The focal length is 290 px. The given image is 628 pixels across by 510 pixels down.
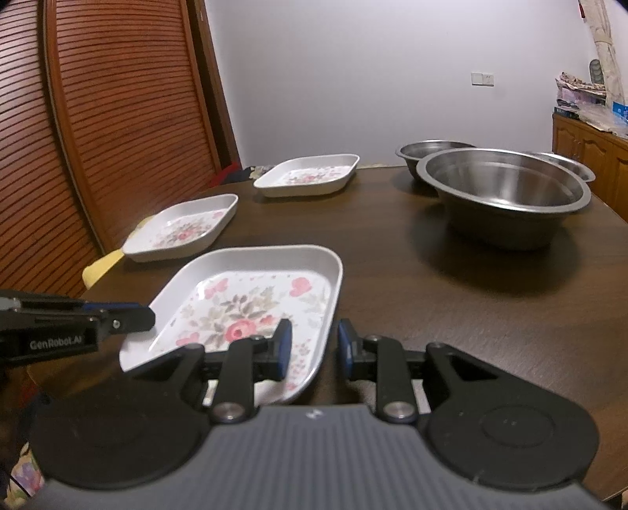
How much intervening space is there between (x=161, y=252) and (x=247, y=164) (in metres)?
2.23

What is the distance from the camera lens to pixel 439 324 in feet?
0.56

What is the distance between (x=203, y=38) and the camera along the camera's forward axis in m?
0.98

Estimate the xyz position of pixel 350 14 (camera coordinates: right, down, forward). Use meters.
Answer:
(0.243, -1.674, 1.471)

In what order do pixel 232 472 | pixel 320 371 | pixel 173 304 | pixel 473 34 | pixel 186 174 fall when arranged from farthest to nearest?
pixel 473 34
pixel 186 174
pixel 173 304
pixel 320 371
pixel 232 472

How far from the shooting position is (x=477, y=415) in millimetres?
49

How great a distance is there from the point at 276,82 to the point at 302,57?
0.28 meters

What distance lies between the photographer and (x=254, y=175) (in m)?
1.39

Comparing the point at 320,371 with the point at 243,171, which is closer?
the point at 320,371

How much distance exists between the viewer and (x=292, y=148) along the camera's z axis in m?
2.18

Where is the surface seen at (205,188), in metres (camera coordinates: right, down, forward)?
(-0.484, -0.304, 1.187)

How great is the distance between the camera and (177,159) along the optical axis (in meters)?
1.02

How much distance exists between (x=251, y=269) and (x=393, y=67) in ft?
6.58

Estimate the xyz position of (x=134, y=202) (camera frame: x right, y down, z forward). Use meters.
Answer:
(-0.610, -0.186, 0.830)

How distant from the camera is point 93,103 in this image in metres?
0.60

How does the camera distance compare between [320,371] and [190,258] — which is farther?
[190,258]

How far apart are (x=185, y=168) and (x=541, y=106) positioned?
232.4cm

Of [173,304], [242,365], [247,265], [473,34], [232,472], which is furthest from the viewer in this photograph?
[473,34]

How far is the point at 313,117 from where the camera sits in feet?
6.55

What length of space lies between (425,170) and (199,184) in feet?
3.68

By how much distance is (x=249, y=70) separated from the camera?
6.161 feet

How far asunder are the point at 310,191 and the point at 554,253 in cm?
30.8

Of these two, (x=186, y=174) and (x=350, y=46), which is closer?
(x=186, y=174)
